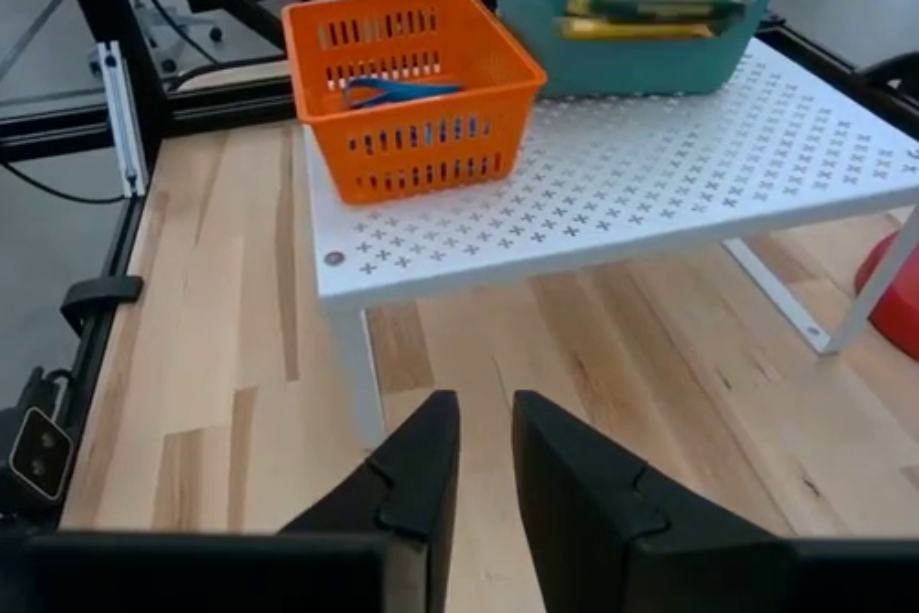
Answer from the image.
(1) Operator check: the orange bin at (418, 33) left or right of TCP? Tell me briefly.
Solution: Left, no doubt.
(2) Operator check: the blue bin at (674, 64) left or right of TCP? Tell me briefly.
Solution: Right, no doubt.
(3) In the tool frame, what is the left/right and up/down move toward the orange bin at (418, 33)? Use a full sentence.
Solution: It's 1.7 centimetres to the left and 8.9 centimetres up in the gripper's frame.
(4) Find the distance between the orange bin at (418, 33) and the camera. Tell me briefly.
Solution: Close to 38.0 centimetres.
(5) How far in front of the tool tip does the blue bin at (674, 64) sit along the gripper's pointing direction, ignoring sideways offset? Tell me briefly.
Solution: The blue bin at (674, 64): 27.7 centimetres.
